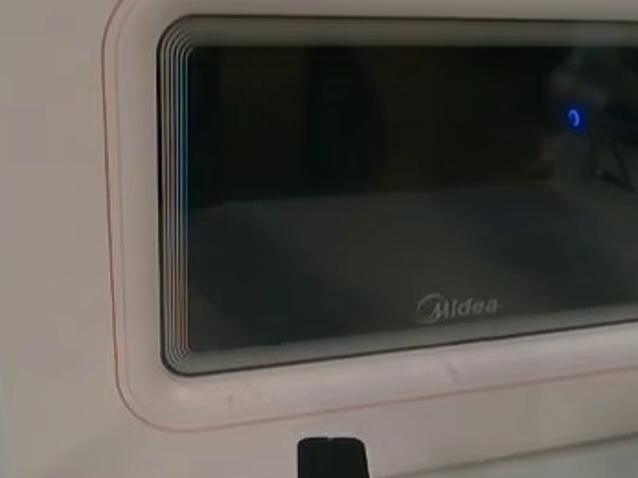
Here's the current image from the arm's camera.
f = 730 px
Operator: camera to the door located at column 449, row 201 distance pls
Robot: From where the picture was taken, the door located at column 449, row 201 is about 26.4 cm away.
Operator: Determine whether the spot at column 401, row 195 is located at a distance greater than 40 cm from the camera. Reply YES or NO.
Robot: NO.
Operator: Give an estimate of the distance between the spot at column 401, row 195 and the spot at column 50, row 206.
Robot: The spot at column 401, row 195 and the spot at column 50, row 206 sit about 11.7 cm from each other.
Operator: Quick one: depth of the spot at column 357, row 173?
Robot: In camera coordinates, the spot at column 357, row 173 has a depth of 24.6 cm.
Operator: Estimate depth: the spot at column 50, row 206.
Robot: The distance between the lens and the spot at column 50, row 206 is 21.0 cm.
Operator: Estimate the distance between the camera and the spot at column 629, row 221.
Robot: The scene depth at the spot at column 629, row 221 is 29.7 cm.
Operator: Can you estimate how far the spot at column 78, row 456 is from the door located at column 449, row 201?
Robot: The straight-line distance between the door located at column 449, row 201 and the spot at column 78, row 456 is 15.9 cm.
